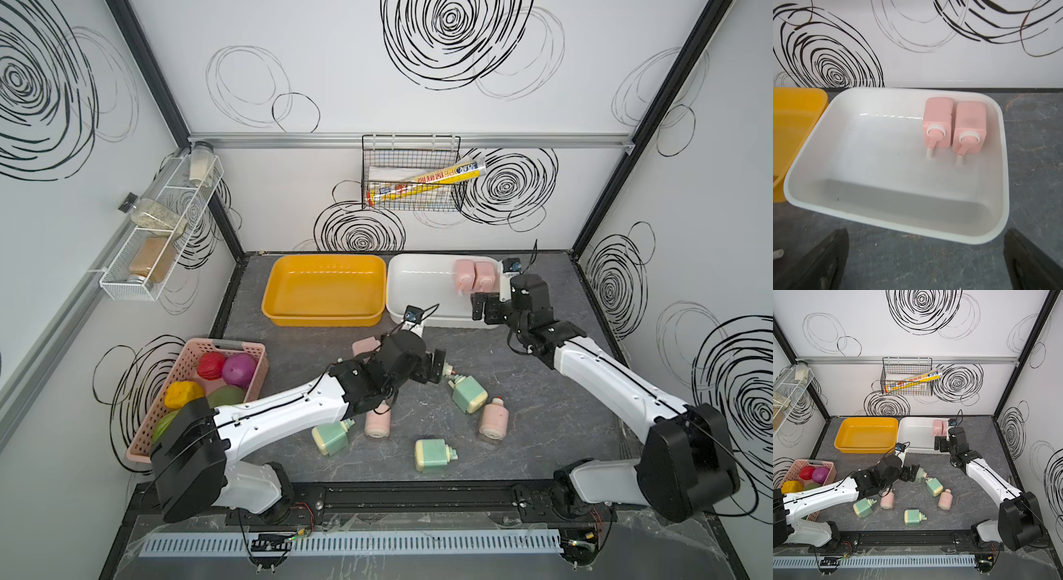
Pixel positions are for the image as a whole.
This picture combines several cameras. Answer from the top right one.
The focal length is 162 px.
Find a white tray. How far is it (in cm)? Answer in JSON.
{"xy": [898, 225], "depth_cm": 21.3}
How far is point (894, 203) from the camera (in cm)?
30.0
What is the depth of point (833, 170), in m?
0.343
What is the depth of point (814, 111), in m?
0.427
